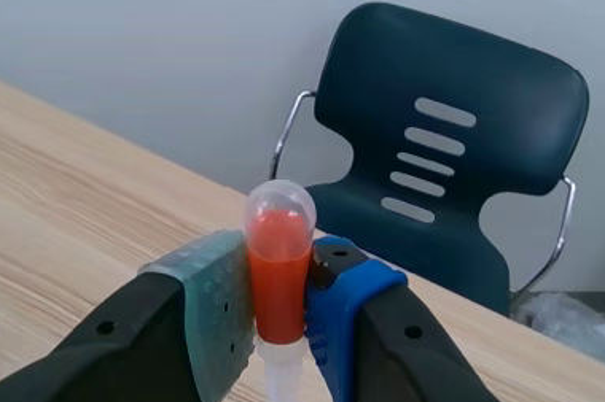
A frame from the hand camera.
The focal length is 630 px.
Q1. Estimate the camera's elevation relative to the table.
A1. 30.9 cm

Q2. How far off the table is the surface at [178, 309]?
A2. 24.5 cm

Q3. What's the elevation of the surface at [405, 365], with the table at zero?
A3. 25.6 cm

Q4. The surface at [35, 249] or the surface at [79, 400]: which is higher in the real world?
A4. the surface at [79, 400]

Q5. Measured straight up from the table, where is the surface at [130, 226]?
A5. 0.0 cm

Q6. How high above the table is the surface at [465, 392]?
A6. 25.9 cm

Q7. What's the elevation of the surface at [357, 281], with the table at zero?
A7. 25.1 cm

